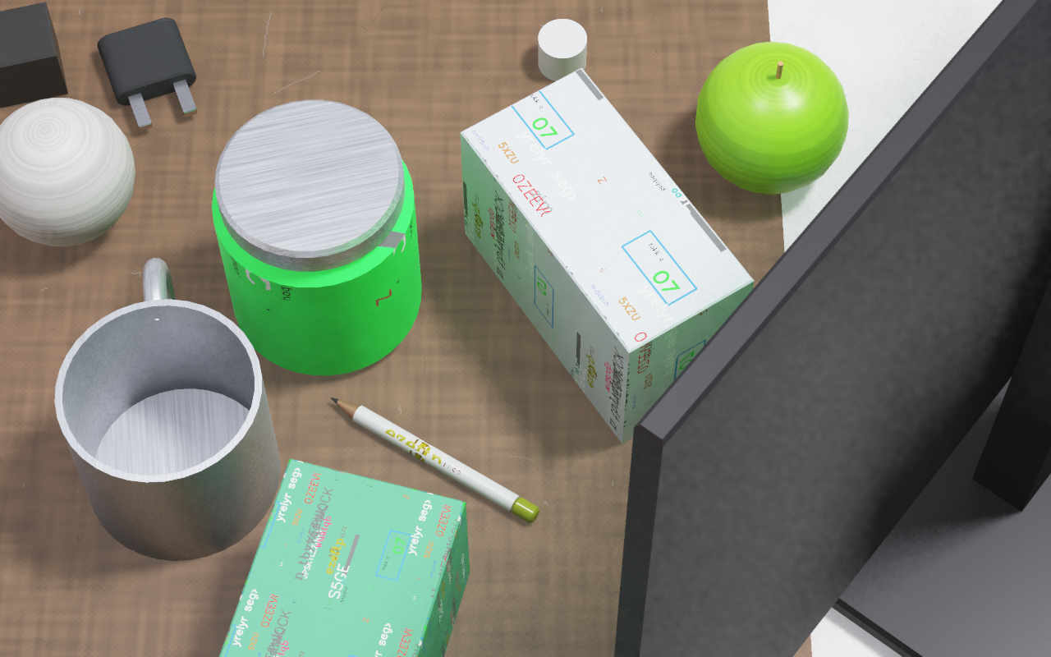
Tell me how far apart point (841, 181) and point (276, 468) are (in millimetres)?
298

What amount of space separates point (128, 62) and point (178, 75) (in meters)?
0.03

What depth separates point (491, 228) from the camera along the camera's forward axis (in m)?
1.00

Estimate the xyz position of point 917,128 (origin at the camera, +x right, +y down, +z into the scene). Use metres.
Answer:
(0.093, -0.047, 0.538)

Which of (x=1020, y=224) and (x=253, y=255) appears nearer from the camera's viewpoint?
(x=1020, y=224)

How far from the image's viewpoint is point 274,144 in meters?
0.94

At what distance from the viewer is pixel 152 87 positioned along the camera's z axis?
1.07 m

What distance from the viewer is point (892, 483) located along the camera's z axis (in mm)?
802

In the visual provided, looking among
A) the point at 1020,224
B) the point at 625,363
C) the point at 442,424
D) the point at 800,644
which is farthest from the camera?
the point at 442,424

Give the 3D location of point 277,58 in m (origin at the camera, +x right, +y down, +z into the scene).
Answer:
(-0.120, -0.130, 1.093)

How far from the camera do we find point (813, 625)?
33.11 inches

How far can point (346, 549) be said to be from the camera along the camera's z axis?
888 mm

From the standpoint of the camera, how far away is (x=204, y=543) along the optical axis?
0.95 meters

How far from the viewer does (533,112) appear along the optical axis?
3.200 ft

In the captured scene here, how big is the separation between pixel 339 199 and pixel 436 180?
0.13 meters

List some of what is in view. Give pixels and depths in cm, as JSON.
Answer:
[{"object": "jar", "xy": [318, 236], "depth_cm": 92.3}, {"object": "charger", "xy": [148, 66], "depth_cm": 107.4}]

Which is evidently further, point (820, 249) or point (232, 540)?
point (232, 540)

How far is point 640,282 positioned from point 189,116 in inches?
10.40
